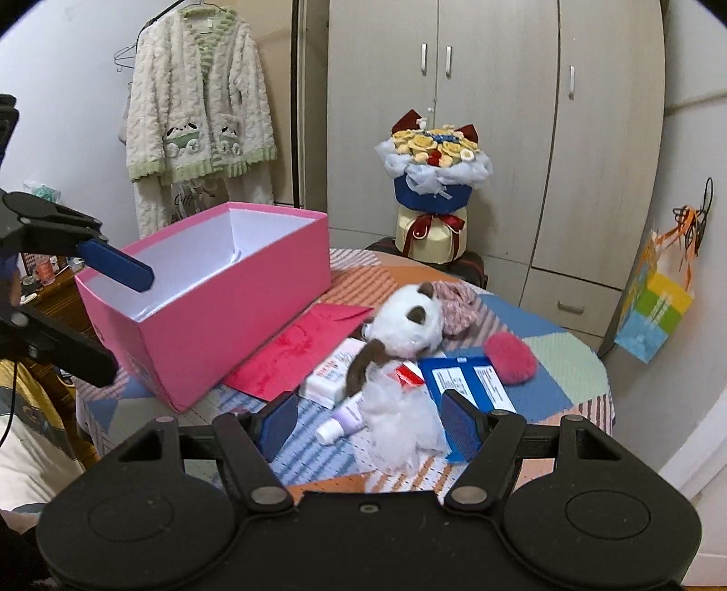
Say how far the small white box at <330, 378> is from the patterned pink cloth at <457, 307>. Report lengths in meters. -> 0.173
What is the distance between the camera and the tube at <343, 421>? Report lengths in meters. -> 0.283
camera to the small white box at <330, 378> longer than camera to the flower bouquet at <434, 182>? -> No.
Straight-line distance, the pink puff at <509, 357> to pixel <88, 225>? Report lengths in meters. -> 0.389
